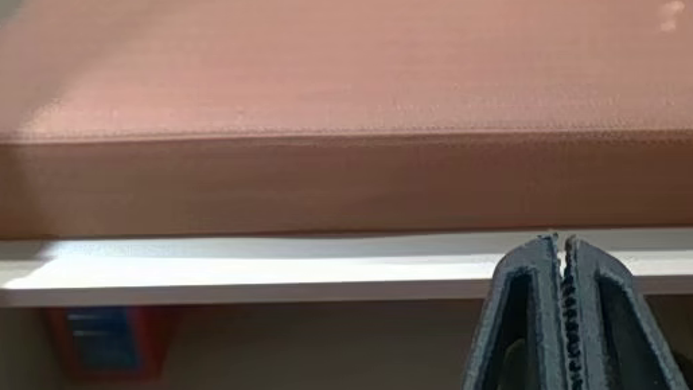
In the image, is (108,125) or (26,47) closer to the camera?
(108,125)

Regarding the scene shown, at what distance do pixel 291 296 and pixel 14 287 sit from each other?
7.99 inches

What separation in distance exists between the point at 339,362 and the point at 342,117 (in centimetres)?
50.0

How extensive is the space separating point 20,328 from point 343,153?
1.816ft

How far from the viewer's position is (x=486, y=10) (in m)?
0.775

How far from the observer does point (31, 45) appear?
78.6 cm

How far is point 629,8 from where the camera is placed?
0.758 m

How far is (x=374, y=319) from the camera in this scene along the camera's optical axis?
3.673ft

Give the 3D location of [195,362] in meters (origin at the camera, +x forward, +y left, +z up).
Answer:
(1.094, 0.185, -0.212)

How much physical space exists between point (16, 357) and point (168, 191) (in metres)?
0.446

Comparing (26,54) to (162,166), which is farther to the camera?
(26,54)

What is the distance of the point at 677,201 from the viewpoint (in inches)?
24.34

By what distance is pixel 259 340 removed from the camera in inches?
43.76

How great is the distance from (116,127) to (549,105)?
312 millimetres

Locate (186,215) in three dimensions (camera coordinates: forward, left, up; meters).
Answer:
(0.676, 0.118, -0.018)

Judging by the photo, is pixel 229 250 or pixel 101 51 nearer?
pixel 229 250

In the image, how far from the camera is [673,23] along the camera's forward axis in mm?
723

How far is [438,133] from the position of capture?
617 mm

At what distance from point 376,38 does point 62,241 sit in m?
0.298

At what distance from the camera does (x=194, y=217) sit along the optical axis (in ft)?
2.216

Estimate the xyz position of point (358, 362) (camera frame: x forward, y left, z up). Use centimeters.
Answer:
(105.7, -1.6, -20.8)
